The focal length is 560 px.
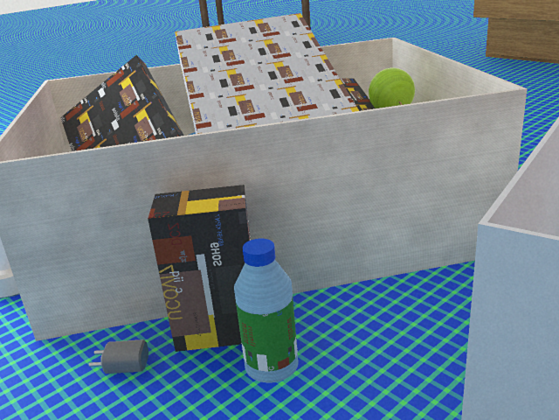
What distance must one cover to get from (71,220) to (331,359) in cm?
31.4

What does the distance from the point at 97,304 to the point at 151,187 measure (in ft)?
0.52

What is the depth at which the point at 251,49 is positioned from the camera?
79.6 cm

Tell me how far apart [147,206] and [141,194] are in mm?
15

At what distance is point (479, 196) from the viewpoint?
2.270ft

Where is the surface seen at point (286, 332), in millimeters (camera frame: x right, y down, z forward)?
(6, 118, 544)

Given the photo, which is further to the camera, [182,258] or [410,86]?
[410,86]

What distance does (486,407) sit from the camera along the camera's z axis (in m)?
0.43

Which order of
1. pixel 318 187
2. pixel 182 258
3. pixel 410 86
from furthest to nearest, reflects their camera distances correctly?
pixel 410 86, pixel 318 187, pixel 182 258

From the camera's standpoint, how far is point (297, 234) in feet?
2.18

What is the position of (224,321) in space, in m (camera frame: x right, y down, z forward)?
(-0.059, 0.120, 0.603)

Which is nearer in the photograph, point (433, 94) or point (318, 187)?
point (318, 187)

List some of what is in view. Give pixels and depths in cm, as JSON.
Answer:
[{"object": "bottle", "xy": [265, 314], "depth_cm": 52.6}, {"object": "plug", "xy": [123, 356], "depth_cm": 58.1}, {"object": "box", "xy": [200, 262], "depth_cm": 56.9}]

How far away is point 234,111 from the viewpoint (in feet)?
2.26

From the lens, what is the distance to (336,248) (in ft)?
2.24

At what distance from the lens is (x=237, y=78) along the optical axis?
743 mm

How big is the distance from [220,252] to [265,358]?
11.4 cm

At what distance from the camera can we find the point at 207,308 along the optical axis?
1.950 ft
